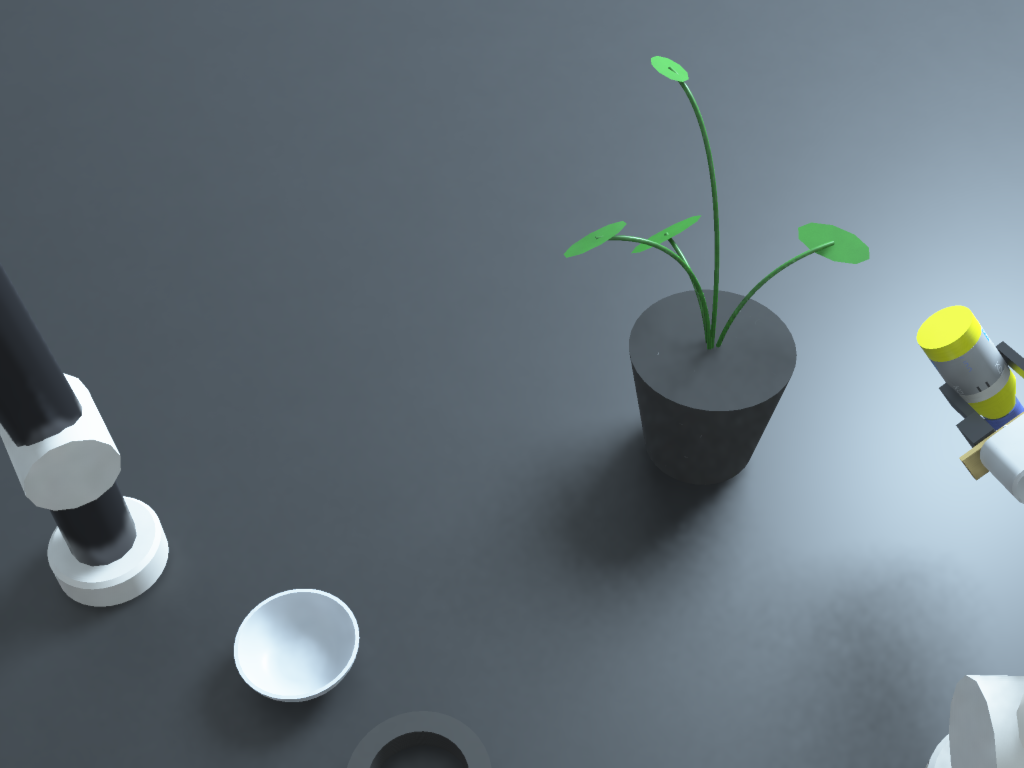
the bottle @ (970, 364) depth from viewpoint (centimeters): 96
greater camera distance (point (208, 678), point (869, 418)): point (869, 418)
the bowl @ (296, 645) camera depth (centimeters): 102
